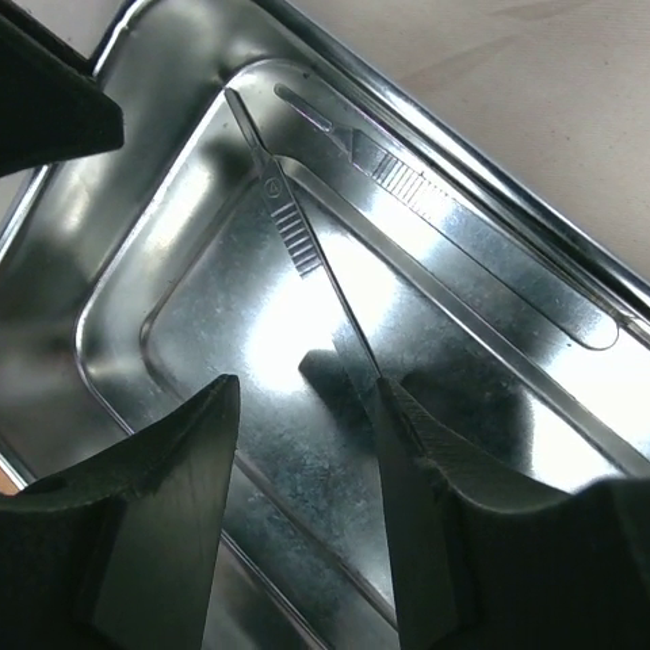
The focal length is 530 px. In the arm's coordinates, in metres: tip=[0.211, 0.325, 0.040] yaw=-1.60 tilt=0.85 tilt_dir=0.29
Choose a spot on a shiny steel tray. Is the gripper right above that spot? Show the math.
Shiny steel tray: at (137, 278)
Going straight down, the gripper lands at: (331, 378)
Gap right in the picture ~ -0.075 m
Gap up in the picture ~ 0.032 m
Picture right, in the arm's axes = (cos(yaw), sin(yaw)) = (cos(-1.60), sin(-1.60)) = (-0.029, -1.000)
Picture up, in the arm's axes = (-sin(yaw), cos(yaw)) = (1.000, -0.029)
Move = gap right * picture right + gap up * picture up = -0.075 * (-0.029, -1.000) + 0.032 * (1.000, -0.029) = (0.034, 0.074) m
Goal = tip + move = (0.211, 0.325) + (0.034, 0.074) = (0.245, 0.399) m
Distance to move = sqrt(0.034**2 + 0.074**2) = 0.081 m
Lined up (within 0.02 m)? 0.081 >= 0.02, so no
